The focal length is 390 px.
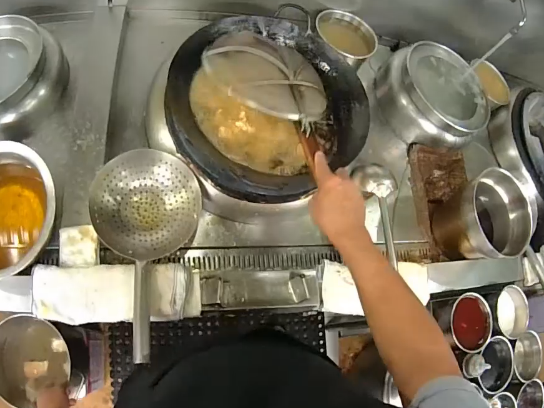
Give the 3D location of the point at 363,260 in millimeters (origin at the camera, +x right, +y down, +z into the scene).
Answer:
(135, 82, 555)

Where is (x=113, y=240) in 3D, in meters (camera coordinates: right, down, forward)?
(-0.326, 0.073, 0.747)

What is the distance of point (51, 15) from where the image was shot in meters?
1.00

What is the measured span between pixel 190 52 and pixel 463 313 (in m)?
0.92

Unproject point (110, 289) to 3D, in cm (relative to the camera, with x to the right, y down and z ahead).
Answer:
(-32.1, 17.0, 70.8)

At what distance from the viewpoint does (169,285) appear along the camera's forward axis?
0.74 meters

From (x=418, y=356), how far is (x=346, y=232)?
21.9 cm

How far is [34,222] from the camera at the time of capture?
0.77 m

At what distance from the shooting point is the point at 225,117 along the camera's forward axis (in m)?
0.80

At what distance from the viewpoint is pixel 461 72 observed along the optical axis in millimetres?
1115

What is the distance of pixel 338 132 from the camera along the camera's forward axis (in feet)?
2.85

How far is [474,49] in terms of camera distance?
115.8cm

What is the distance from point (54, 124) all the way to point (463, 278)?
4.041 ft

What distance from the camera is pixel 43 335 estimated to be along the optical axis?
931mm

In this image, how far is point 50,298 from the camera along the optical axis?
67.3 centimetres
